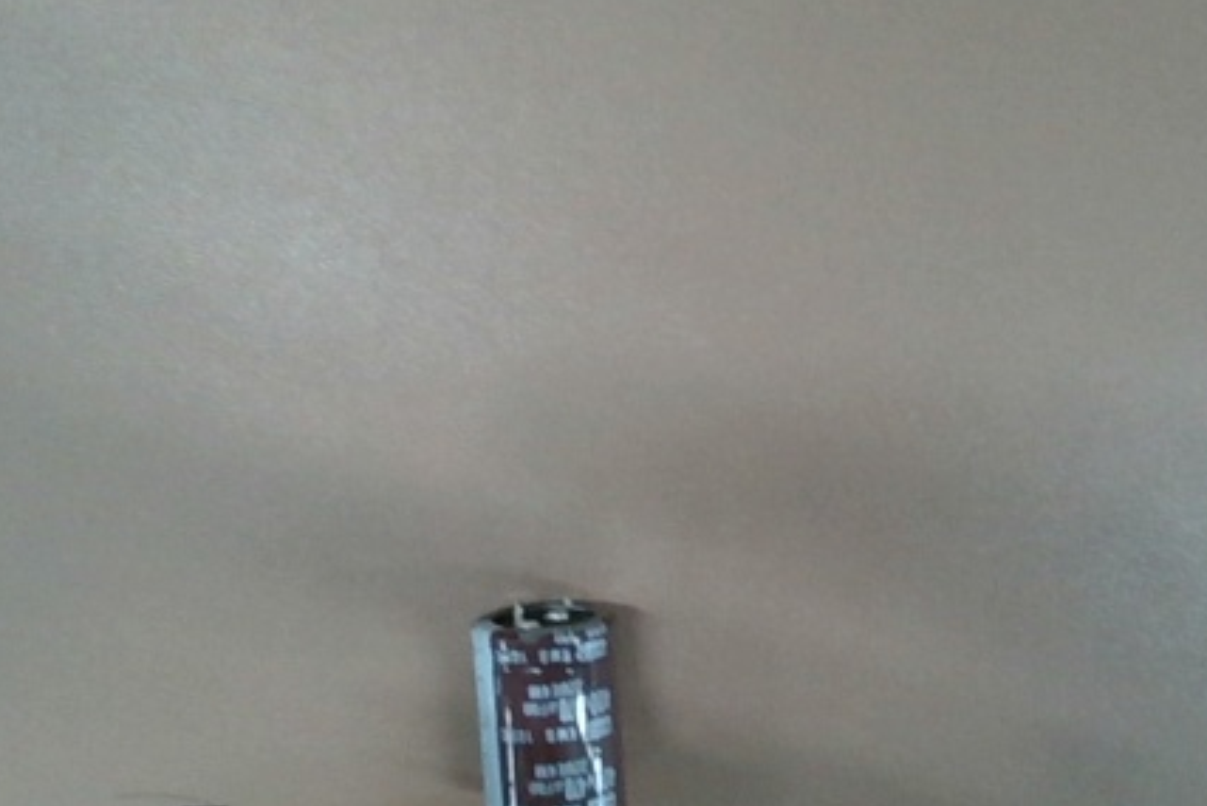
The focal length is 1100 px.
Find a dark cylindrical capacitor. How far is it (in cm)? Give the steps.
Location: (549, 742)
Endpoints: (483, 732), (615, 722)
Size in pixels = √((615 - 483)² + (732 - 722)²) = 132 px
True size ≈ 2.7 cm
Depth = focal length × true size / size in pixels = 1100 × 2.7 / 132 = 22.5 cm
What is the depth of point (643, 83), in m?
0.232
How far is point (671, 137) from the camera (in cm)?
23.3
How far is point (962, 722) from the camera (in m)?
0.244
